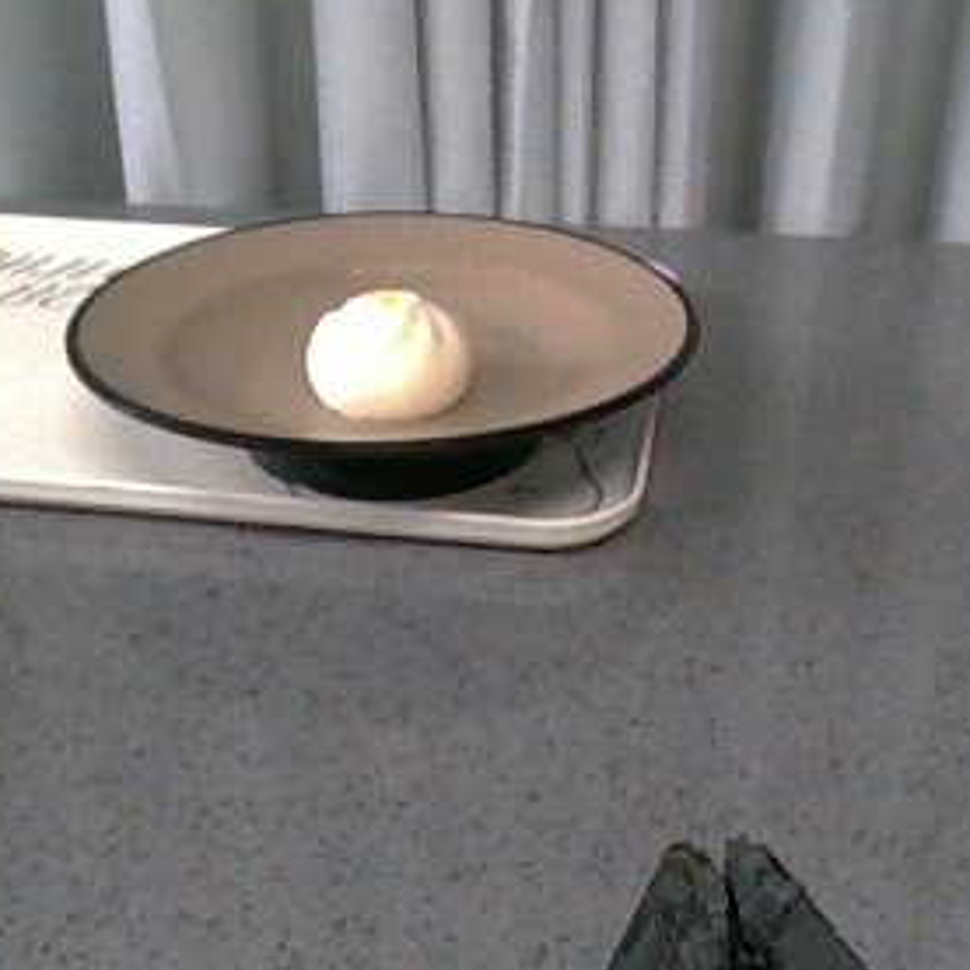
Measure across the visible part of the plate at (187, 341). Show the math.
True size ≈ 21.1 cm
Edge pixels: (71, 355), (691, 355)
Size in the image = 691 − 71 = 620 px
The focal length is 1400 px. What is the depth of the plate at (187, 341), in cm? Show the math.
Distance from the camera = focal length × true size ÷ size in the image = 1400 × 21.1 ÷ 620 = 47.6 cm
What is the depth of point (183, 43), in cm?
71.9
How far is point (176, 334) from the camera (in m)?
0.520
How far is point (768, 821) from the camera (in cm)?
35.2
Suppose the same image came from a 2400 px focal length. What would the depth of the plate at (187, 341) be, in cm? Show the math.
Distance from the camera = focal length × true size ÷ size in the image = 2400 × 21.1 ÷ 620 = 81.7 cm
